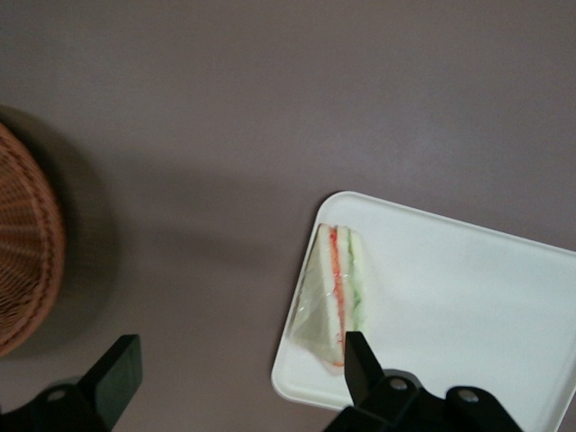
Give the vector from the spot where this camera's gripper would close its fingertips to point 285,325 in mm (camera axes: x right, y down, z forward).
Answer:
(6, 73, 253)

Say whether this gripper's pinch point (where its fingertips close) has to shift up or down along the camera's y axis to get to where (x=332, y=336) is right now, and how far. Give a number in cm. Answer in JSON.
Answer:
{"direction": "down", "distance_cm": 8.1}

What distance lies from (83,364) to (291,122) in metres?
0.383

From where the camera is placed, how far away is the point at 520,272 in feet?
1.358

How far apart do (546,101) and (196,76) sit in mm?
382

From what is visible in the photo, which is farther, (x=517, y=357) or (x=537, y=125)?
(x=517, y=357)

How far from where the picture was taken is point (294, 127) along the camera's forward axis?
381 mm

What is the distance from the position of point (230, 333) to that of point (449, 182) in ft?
1.022

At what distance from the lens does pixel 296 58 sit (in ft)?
1.210

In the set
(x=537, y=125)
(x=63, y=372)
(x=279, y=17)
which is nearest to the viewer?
(x=279, y=17)

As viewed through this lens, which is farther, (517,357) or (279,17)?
(517,357)

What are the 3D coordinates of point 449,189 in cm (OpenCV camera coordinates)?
(18.1, -3.5, 39.6)

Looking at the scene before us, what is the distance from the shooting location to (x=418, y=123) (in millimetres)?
382

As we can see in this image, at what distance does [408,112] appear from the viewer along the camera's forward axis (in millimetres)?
380

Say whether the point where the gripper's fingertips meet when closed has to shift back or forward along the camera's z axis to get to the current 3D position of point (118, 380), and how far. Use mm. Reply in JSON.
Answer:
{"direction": "back", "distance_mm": 41}

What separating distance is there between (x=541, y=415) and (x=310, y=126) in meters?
0.469

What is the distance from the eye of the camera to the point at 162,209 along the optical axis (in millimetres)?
393

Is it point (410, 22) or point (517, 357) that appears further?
point (517, 357)

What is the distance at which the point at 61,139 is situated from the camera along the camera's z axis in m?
0.376

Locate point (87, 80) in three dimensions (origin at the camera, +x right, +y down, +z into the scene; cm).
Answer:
(-21.4, -14.8, 36.7)

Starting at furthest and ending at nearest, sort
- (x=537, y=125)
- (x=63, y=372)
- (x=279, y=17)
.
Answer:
(x=63, y=372) → (x=537, y=125) → (x=279, y=17)

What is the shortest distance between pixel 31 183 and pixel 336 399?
414 mm

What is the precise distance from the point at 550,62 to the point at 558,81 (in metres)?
0.022

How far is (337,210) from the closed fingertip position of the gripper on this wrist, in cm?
24.8

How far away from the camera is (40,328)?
414 millimetres

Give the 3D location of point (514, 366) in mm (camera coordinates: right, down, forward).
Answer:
(281, 183, 435)

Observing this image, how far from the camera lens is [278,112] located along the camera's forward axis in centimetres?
37.7
